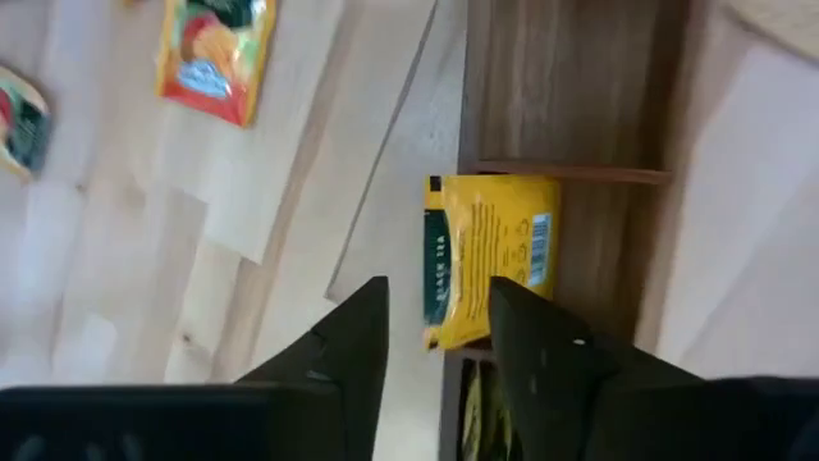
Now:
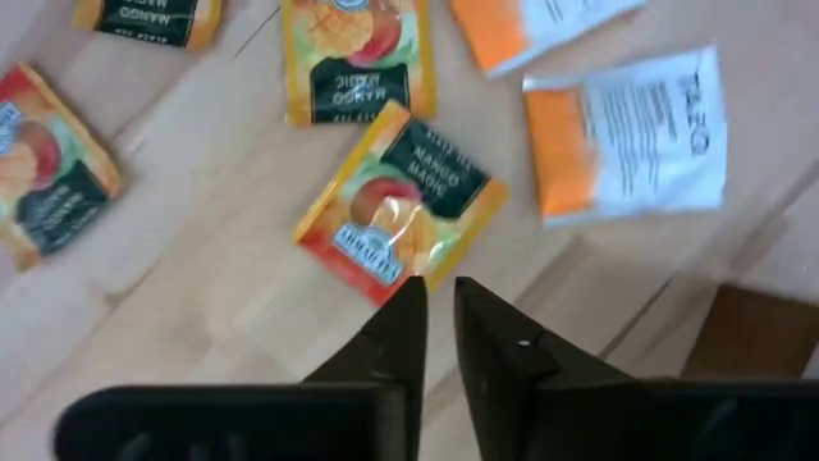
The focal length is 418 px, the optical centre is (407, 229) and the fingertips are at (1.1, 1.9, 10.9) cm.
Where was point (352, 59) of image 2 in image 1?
out of view
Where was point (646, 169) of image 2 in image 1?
out of view
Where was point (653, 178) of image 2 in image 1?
out of view
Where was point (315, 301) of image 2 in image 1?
[190, 135]
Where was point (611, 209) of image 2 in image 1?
out of view
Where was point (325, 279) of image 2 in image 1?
[190, 115]
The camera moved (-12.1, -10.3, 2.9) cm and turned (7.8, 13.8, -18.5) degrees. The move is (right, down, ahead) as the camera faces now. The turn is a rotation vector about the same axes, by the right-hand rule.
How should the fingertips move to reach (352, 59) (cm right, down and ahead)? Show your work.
Same point in image 1: out of view, so can't triangulate
Depth by eye ≈ 18.1 cm
Right of the camera = (x - centre x) · depth / focal length = (352 - 407) · 18.1 / 418 = -2.4 cm
Down from the camera = (y - centre y) · depth / focal length = (59 - 229) · 18.1 / 418 = -7.4 cm
From the fingertips = (right, down, depth) - fingertips = (-2.4, -7.4, 18.1) - (1.1, 1.9, 10.9) = (-3.5, -9.3, 7.2) cm
If I closed now, would that point be between the fingertips? no
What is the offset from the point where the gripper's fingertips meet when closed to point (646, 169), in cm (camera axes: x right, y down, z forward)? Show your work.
Same point in image 1: out of view, so can't triangulate
Depth by eye ≈ 17.4 cm
Right of the camera ≈ 10.1 cm
Down from the camera ≈ -2.5 cm
From the fingertips = (right, down, depth) - fingertips = (10.1, -2.5, 17.4) - (1.1, 1.9, 10.9) = (9.0, -4.4, 6.5) cm
If I closed now, would that point be between the fingertips? no
